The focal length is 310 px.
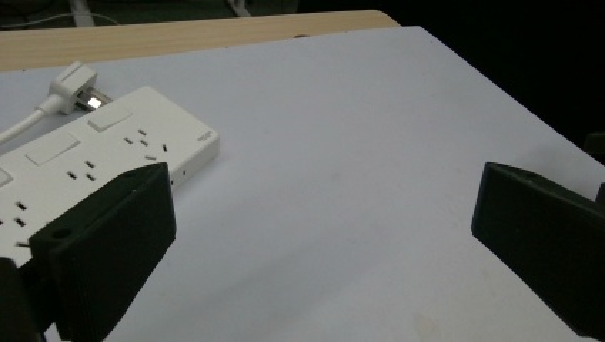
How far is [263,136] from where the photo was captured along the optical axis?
30.3 centimetres

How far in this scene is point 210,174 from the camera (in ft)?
0.859

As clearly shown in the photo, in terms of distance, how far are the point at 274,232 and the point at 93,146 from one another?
0.147 meters

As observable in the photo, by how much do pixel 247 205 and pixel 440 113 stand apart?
298 millimetres

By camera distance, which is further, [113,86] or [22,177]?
[113,86]

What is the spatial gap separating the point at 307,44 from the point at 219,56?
130 millimetres

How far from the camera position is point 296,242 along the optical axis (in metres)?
0.242

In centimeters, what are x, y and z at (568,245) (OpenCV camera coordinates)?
(5.9, 1.7, 6.8)

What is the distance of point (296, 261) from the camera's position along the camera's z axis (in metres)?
0.233

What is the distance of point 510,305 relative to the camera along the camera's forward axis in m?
0.258

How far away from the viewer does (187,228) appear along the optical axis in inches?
8.98

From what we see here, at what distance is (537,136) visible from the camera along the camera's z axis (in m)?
0.448

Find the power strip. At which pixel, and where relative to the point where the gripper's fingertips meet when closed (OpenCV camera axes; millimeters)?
(107,156), offset (-150, -18, 108)

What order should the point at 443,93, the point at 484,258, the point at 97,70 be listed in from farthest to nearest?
the point at 443,93 → the point at 97,70 → the point at 484,258

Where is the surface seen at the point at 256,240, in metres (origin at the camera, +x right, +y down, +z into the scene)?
(-0.036, 0.053, 0.236)

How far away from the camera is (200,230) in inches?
9.06

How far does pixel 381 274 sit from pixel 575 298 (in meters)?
0.185

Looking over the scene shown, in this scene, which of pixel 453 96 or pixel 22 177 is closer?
pixel 22 177
